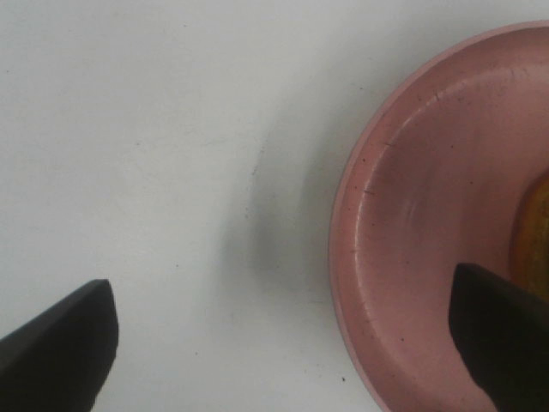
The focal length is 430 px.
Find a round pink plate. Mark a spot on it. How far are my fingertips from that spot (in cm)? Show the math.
Where the fingertips would meet: pixel (275, 301), depth ≈ 12.0 cm
Round pink plate: pixel (444, 162), depth ≈ 20.7 cm
Forward = object depth - fingertip depth = 20.7 - 12.0 = 8.7 cm
Right of the fingertips ≈ 8.2 cm
Down from the fingertips ≈ -4.5 cm
Straight-line distance = √(forward² + right² + down²) = √(8.7² + 8.2² + (-4.5)²) = 12.8 cm
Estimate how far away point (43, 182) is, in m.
0.210
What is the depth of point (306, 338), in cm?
21.5
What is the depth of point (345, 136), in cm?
21.4
